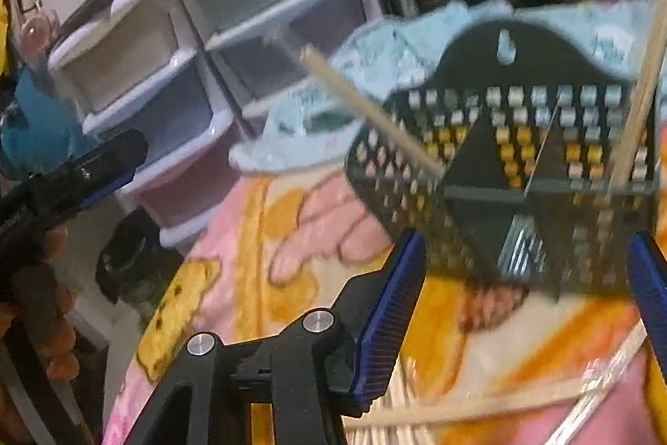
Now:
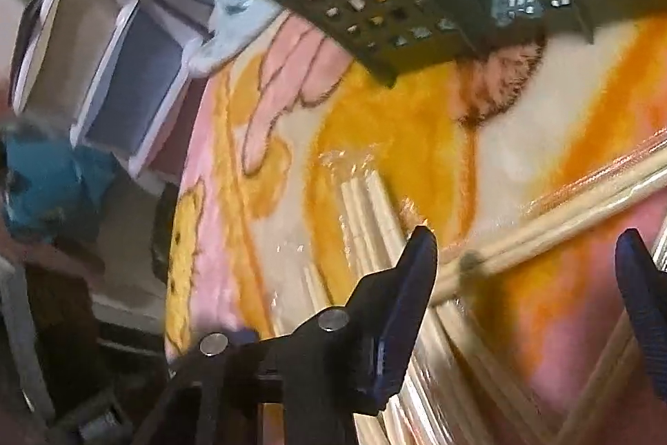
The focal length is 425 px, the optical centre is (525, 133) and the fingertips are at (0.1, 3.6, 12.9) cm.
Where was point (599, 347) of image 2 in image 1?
out of view
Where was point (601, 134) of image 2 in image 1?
[544, 360]
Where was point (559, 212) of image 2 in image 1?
[507, 397]
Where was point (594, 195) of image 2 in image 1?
[530, 393]
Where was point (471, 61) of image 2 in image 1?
[476, 287]
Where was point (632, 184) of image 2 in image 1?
[553, 393]
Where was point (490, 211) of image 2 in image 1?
[465, 384]
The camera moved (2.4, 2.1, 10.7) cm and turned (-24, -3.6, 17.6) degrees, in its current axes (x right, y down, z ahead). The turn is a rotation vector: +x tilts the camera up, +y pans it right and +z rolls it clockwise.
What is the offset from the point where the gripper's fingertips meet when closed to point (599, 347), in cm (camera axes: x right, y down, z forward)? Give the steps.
Same point in image 1: out of view, so can't triangulate
Depth ≈ 12.3 cm
Right of the camera ≈ 2.4 cm
Down from the camera ≈ 6.9 cm
Offset = (right, down, depth) - fingertips = (2.4, 6.9, 12.3) - (0.1, 3.6, 12.9) = (2.3, 3.3, -0.6) cm
Would closing now pinch that exact spot? no
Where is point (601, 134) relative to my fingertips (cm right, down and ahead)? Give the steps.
Same point in image 1: (544, 360)
Lens distortion: too large to triangulate
Depth ≈ 15.2 cm
Right of the camera = (x - centre x) · depth / focal length = (601 - 525) · 15.2 / 425 = 2.7 cm
Down from the camera = (y - centre y) · depth / focal length = (134 - 133) · 15.2 / 425 = 0.0 cm
Offset = (right, down, depth) - fingertips = (2.7, 0.0, 15.2) - (0.1, 3.6, 12.9) = (2.6, -3.6, 2.3) cm
Would closing now pinch that exact spot? no
